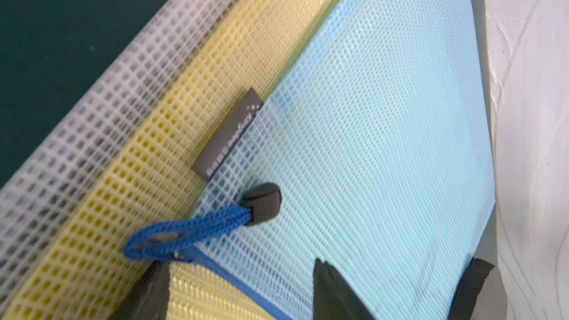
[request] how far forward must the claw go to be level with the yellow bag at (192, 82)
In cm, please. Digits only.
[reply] 2
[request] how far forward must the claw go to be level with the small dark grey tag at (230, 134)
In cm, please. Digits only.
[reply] 2
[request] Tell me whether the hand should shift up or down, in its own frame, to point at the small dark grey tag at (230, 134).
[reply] up
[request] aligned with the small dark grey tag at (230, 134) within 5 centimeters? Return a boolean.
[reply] True
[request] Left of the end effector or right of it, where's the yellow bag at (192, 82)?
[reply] left
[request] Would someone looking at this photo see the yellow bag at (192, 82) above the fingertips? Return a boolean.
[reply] True
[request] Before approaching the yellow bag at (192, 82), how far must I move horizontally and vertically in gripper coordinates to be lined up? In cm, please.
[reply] left: 2, up: 6
